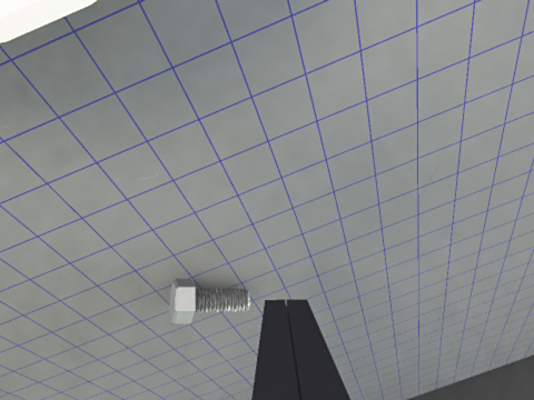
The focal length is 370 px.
How far does the hand need to go straight ahead to be even with the spot at [95, 195]? A rough figure will do. Answer: 31 millimeters.
How much approach distance remains between the fingertips and the bolt? A rough figure will do. Answer: 39 millimeters.
Tell me how much farther the gripper must advance to line up with the spot at [63, 178]. A rough figure will do. Answer: 27 millimeters.
how should the end effector move to reach the spot at [399, 142], relative to itself
A rough figure will do. Answer: 51 millimeters right / 38 millimeters up / 55 millimeters forward.
which way to nudge the arm for the spot at [63, 178], left or right Answer: Left.
Relative to the claw's center line in the wrist camera, how far up or down is the spot at [95, 195]? A rough figure will do. Answer: 26 millimeters up.
The spot at [63, 178] relative to the end effector axis, up/down, as seen from the wrist camera? A rough figure will do. Answer: 35 millimeters up.
Which way to the bolt from the tool tip, left or right? Answer: Left.
